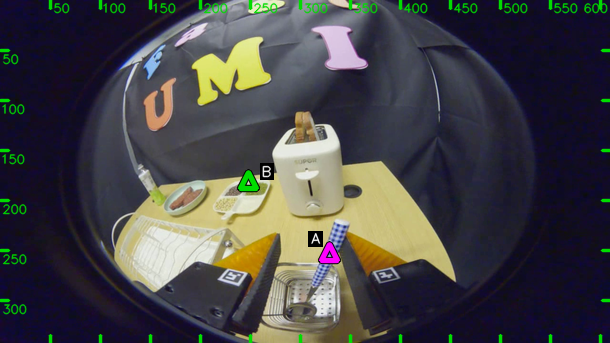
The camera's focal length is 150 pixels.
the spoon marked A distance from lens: 11.8 centimeters
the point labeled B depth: 47.7 centimeters
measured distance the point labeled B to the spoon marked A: 42.3 centimeters
